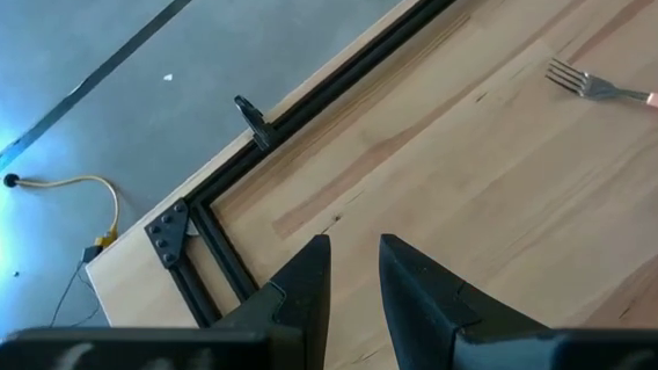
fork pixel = 600,87
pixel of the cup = No cup in this image.
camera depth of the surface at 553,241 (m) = 0.355
